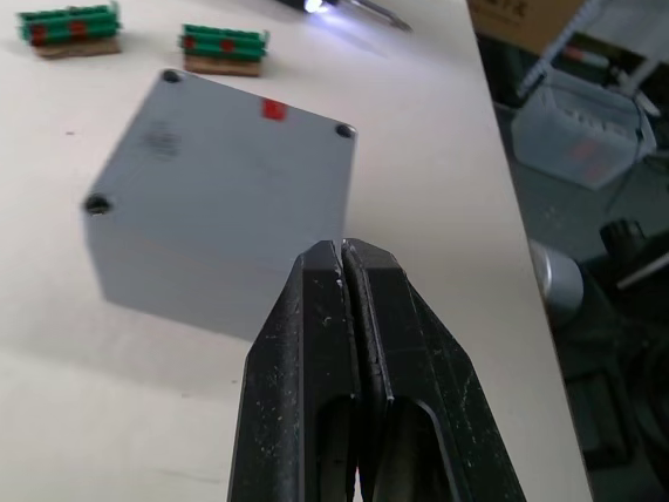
- front-most of the green connector at pixel (198, 41), the small screw at pixel (97, 205): The small screw
- grip width for the green connector at pixel (198, 41): 0.015 m
- longest side of the green connector at pixel (198, 41): 0.048 m
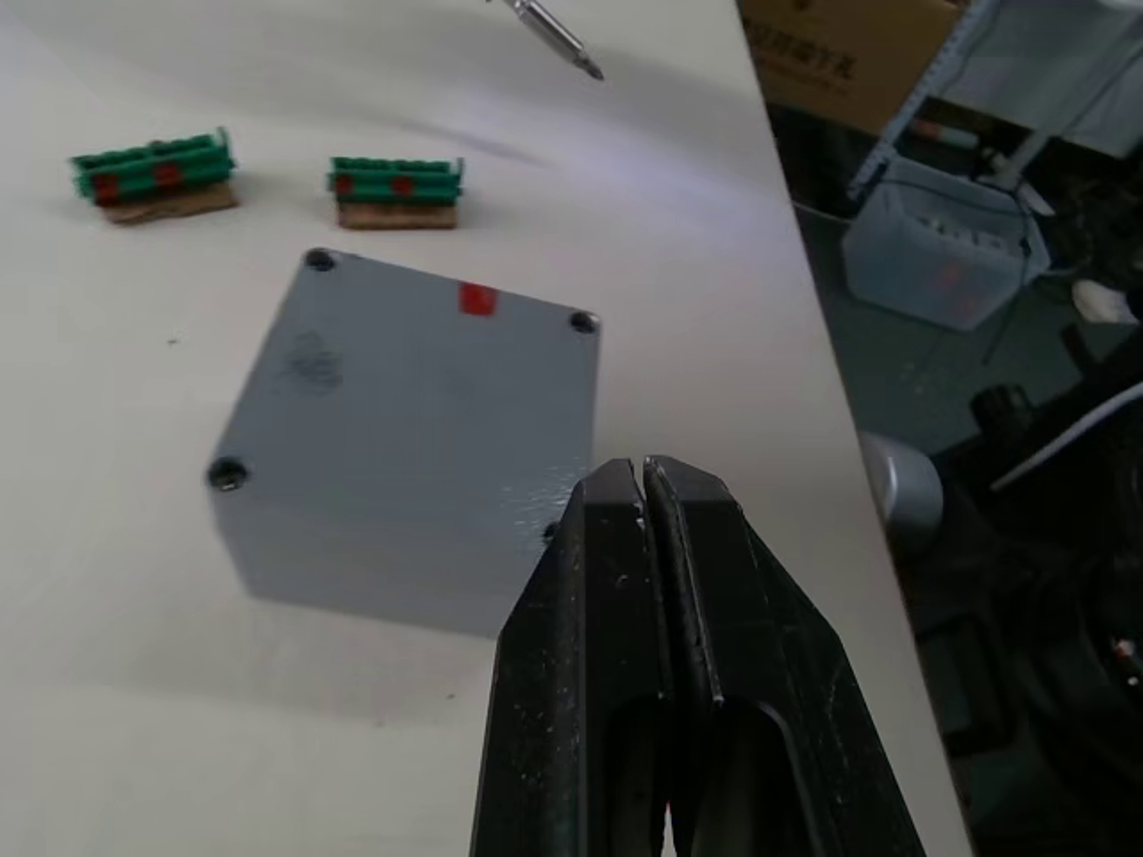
- front-most of the small screw at pixel (227, 474), the green connector at pixel (197, 161): The small screw
